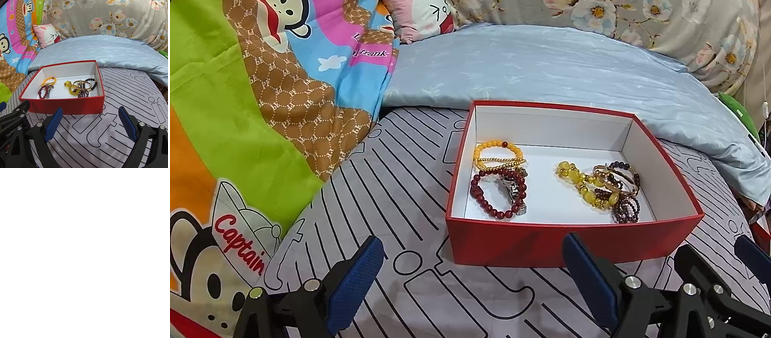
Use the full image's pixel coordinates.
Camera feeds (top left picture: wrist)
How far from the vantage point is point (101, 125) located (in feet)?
0.541

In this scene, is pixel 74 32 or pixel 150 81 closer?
pixel 150 81

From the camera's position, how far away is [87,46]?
22.84 inches

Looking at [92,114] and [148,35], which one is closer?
[92,114]

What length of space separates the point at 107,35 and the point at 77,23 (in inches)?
17.20

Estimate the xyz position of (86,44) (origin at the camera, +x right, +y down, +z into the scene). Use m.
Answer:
(0.019, -0.331, 0.624)

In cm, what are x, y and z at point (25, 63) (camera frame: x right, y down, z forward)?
(-39.3, -13.4, 41.3)

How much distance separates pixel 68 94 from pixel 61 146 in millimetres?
156

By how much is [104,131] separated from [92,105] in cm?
6.6

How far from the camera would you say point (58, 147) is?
0.129 meters

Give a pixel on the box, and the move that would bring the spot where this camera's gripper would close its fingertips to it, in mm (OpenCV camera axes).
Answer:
(67,104), offset (-48, 2, 36)

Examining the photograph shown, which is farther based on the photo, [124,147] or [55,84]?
[55,84]

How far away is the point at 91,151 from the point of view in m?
0.121

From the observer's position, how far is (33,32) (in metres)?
0.658

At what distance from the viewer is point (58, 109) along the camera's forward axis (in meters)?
0.105

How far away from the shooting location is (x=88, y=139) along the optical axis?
14.2 centimetres

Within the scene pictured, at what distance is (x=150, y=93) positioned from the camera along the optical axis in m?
0.209
